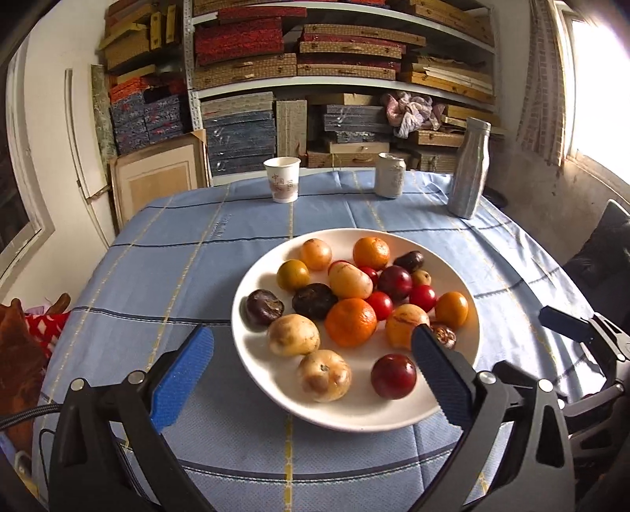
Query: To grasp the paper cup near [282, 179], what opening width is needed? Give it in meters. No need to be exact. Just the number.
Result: 0.06
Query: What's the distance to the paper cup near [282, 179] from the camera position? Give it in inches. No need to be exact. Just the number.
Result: 18
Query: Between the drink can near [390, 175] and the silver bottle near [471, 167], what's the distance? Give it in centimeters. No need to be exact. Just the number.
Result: 17
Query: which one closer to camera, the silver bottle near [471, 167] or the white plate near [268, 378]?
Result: white plate
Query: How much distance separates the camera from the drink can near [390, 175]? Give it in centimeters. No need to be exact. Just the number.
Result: 46
